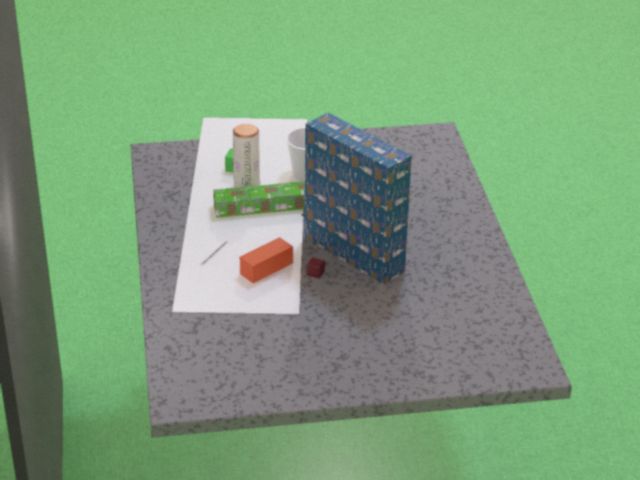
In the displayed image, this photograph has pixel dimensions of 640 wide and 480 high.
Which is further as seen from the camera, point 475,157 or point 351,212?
point 475,157

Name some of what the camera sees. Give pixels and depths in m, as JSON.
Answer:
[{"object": "block", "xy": [266, 260], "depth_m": 2.535}, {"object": "can", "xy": [246, 155], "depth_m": 2.729}]

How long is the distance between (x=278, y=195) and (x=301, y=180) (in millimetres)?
121

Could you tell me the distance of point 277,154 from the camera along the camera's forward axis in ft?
9.53

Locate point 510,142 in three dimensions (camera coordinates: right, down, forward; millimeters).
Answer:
(575, -294, 4197)

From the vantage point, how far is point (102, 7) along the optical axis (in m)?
4.91

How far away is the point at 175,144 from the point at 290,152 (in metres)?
0.28

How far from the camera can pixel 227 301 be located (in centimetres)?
249.5

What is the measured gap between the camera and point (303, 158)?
277.6cm

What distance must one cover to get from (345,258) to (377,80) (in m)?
1.99

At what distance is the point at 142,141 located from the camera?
13.709 feet

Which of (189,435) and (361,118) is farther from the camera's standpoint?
(361,118)

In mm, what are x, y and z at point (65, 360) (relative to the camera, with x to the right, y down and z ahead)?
(-613, 290, 3351)

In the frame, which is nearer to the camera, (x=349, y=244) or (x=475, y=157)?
(x=349, y=244)

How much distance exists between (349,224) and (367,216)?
59mm

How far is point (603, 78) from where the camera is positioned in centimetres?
453.0

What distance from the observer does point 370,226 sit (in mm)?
2498

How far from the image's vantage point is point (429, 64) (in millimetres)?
4596
